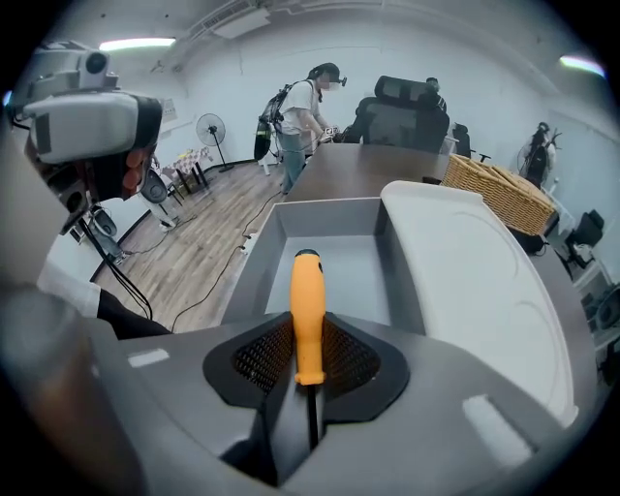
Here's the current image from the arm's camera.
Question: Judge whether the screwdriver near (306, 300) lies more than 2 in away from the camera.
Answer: Yes.

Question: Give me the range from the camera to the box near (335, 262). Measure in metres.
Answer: The box near (335, 262) sits about 0.156 m away.

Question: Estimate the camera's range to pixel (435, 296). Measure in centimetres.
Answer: I'd say 6.2 cm.

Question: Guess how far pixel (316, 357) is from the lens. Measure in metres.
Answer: Its depth is about 0.097 m.

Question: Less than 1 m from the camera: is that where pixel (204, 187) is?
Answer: No.

